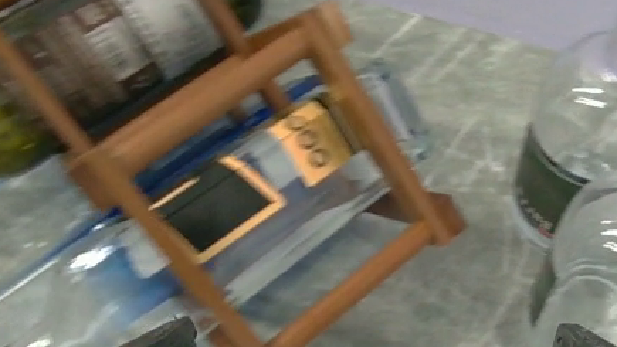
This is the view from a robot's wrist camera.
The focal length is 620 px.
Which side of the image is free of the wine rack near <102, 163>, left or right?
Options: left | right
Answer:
right
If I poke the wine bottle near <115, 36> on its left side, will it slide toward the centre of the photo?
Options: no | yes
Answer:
yes
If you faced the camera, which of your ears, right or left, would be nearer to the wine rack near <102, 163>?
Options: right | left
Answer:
right
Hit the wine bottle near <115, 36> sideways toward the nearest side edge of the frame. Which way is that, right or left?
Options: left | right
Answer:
left
